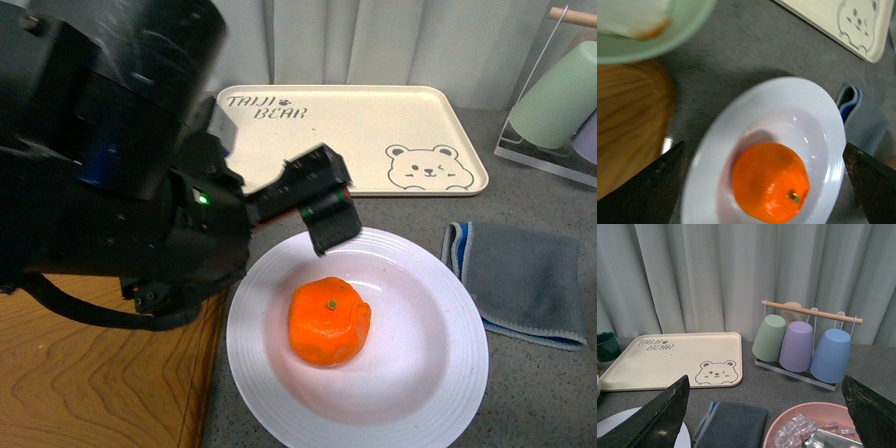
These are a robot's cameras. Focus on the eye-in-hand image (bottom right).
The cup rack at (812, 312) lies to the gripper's right.
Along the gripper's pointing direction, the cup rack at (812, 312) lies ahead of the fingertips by 36.4cm.
